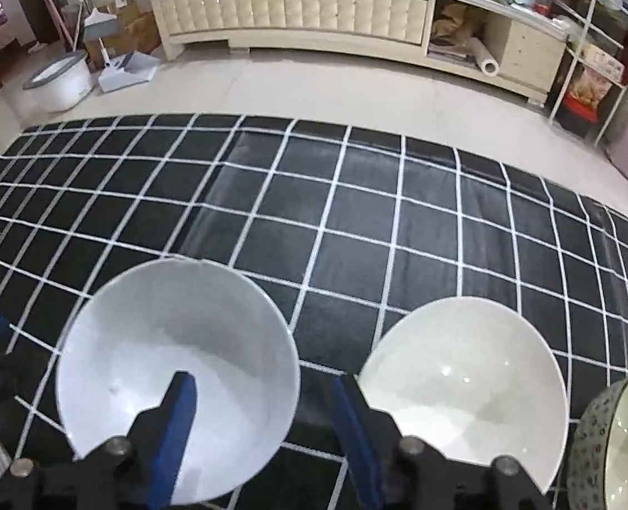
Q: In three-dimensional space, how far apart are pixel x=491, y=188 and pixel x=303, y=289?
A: 19.4 centimeters
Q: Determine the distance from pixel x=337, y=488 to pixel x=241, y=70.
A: 141.9 centimeters
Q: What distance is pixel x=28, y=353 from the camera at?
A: 17.5 centimeters
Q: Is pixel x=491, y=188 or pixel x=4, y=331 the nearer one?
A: pixel x=4, y=331
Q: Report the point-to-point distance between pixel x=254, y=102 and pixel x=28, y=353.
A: 108.3 centimeters
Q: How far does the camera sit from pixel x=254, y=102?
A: 107.8 centimeters
